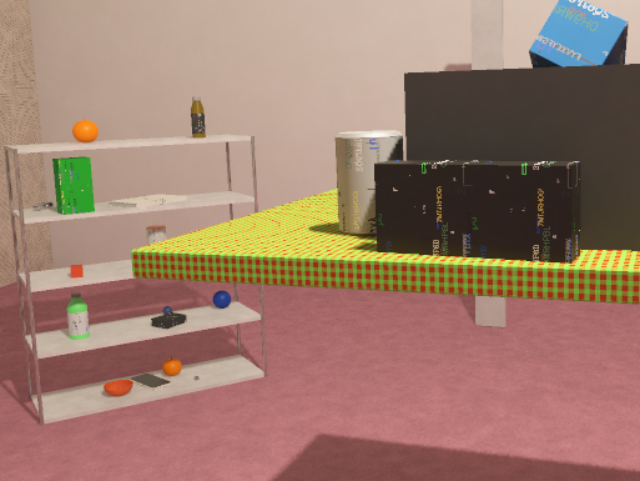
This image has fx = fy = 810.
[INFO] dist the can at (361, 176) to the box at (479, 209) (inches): 6.8
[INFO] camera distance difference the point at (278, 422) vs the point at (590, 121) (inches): 69.8
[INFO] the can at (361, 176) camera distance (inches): 33.5
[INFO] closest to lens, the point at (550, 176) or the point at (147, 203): point at (550, 176)
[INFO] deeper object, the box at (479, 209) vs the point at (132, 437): point at (132, 437)
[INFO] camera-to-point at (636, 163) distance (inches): 27.9
